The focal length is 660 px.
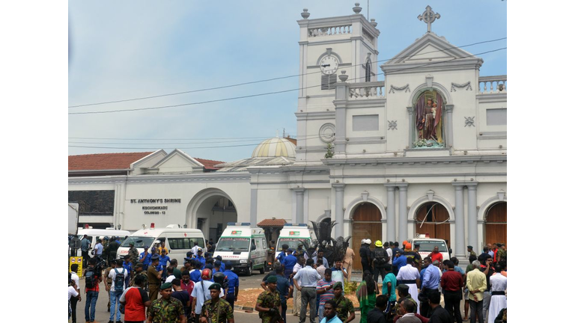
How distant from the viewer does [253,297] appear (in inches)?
841

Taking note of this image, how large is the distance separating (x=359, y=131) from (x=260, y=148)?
14.7 meters

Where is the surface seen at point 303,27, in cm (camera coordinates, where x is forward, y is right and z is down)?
(4188, 102, -855)

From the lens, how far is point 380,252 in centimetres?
1955

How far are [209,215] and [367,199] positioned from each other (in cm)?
1554

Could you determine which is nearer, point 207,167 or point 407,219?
point 407,219

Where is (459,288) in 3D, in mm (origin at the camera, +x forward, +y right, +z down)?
(15617, 4077, 3011)

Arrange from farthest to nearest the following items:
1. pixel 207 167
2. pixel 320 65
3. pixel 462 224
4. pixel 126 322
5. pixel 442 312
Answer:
pixel 207 167 → pixel 320 65 → pixel 462 224 → pixel 126 322 → pixel 442 312

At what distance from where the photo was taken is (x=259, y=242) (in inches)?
1292

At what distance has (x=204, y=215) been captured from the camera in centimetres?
4769

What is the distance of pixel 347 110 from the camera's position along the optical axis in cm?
3775

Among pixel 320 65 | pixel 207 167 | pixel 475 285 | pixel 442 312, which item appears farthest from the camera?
pixel 207 167

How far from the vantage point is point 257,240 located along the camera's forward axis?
3253 cm

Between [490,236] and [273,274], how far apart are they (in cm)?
2299

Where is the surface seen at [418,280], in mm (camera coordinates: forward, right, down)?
(15352, 3064, 2785)

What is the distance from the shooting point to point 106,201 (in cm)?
4822

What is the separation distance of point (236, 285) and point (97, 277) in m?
3.51

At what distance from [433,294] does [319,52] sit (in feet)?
104

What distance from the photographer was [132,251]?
75.3ft

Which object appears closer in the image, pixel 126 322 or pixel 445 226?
pixel 126 322

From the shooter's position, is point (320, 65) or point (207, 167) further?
point (207, 167)

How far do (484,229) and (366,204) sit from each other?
660 cm

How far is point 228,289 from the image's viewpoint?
14.3 m
